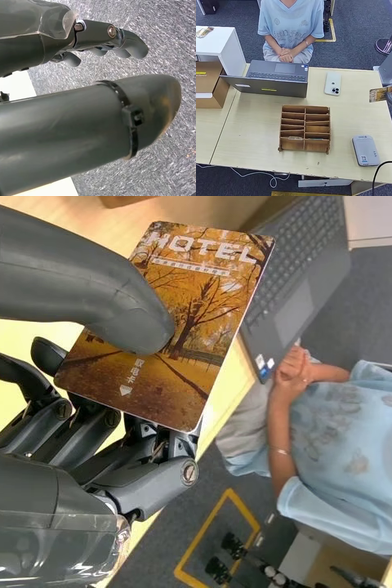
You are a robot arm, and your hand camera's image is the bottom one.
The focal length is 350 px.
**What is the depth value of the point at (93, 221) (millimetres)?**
Approximately 354 millimetres

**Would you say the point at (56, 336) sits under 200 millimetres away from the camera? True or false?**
False

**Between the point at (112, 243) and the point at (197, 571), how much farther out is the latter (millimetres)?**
Approximately 1623 millimetres

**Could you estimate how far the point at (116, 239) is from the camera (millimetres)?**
Approximately 378 millimetres

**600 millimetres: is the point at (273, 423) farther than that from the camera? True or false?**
True

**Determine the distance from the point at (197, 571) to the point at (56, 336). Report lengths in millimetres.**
Approximately 1978 millimetres

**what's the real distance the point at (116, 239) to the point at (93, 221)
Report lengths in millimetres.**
Approximately 32 millimetres

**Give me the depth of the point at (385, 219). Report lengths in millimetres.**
Approximately 693 millimetres

